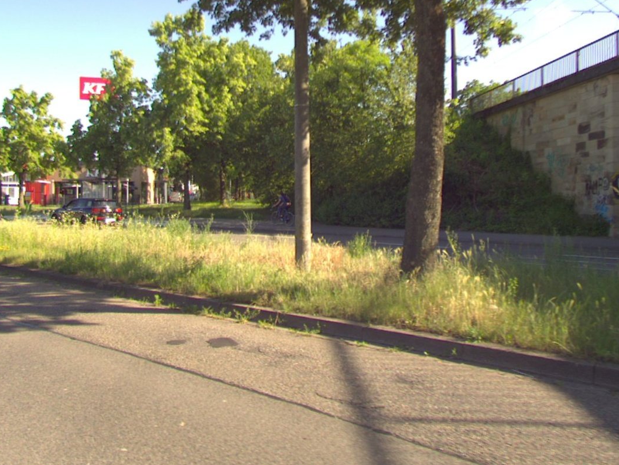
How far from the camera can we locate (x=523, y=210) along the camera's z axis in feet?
79.3

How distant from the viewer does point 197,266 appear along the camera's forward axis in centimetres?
906

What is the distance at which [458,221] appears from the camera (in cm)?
2533

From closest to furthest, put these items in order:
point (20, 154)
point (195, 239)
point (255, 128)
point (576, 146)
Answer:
point (195, 239), point (576, 146), point (255, 128), point (20, 154)

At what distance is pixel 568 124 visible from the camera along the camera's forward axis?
23880 mm

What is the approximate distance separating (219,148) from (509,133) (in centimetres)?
1788

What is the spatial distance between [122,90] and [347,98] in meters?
22.3

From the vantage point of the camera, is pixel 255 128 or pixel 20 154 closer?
pixel 255 128

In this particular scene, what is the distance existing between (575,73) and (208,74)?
22830mm

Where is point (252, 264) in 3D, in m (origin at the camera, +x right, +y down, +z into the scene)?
(-0.87, 0.47, 8.81)

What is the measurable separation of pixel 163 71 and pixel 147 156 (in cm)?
713

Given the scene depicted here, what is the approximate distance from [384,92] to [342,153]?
3492 millimetres

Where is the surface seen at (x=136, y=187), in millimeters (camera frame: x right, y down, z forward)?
(-22666, -5679, 74723)

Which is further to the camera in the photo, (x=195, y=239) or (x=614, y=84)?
(x=614, y=84)

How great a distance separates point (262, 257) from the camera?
1044 centimetres

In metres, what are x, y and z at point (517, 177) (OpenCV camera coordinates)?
(8.98, -2.36, 26.08)

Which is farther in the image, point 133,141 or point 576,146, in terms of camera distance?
point 133,141

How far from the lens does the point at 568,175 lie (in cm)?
2399

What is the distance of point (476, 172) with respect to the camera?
26877mm

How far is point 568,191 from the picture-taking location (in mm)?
24005

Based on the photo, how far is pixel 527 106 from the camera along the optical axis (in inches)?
1071

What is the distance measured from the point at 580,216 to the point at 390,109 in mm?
8665

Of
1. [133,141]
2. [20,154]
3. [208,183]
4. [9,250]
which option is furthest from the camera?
[208,183]
